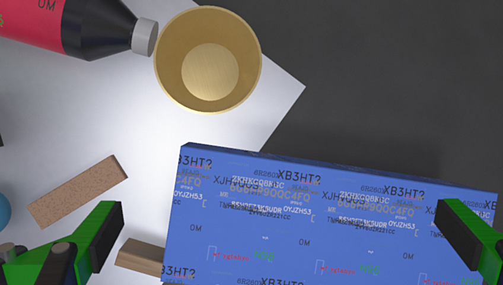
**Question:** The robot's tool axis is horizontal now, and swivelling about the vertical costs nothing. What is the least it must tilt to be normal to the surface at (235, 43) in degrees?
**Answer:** About 14°

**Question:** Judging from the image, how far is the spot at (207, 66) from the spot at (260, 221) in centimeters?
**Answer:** About 15.2 centimeters

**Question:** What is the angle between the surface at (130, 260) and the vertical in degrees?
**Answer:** About 90°

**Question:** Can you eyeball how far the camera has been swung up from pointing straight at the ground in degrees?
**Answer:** About 5°

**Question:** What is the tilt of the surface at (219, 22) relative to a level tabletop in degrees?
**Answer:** About 79°

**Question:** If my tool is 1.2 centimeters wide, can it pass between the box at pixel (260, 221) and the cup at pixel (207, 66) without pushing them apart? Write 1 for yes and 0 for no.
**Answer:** 1

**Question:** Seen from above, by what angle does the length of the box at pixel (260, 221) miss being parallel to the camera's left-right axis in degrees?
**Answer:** About 9°

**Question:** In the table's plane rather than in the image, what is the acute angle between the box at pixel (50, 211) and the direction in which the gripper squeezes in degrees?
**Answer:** About 31°

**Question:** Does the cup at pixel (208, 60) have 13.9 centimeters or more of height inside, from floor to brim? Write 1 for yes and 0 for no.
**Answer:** 0

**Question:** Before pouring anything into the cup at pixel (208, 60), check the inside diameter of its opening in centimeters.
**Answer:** About 7.8 centimeters

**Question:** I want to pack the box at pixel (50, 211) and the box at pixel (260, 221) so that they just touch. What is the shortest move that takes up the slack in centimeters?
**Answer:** About 4.9 centimeters

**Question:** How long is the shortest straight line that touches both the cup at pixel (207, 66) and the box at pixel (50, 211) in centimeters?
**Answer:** About 8.3 centimeters

